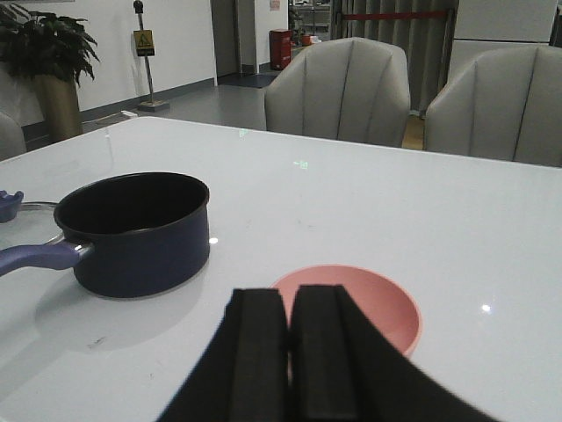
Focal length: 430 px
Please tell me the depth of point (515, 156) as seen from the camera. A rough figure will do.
Approx. 122 centimetres
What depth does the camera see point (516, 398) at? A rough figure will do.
Approx. 35 centimetres
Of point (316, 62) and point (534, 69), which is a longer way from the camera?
Point (316, 62)
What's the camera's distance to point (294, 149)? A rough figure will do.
Approx. 93 centimetres
